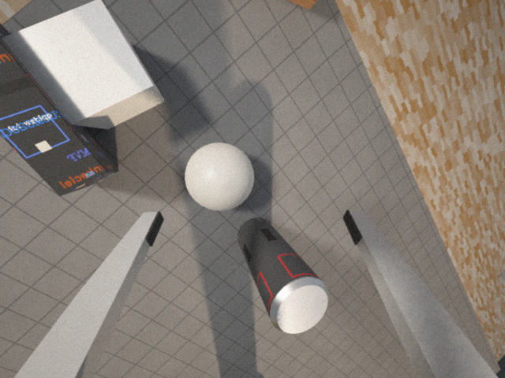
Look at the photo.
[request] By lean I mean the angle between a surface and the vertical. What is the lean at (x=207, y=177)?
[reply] approximately 64°
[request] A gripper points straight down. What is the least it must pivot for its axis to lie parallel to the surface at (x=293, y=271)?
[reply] approximately 0°
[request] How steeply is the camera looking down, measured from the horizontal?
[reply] approximately 69°
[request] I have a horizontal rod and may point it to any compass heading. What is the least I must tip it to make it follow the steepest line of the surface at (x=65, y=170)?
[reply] approximately 15°
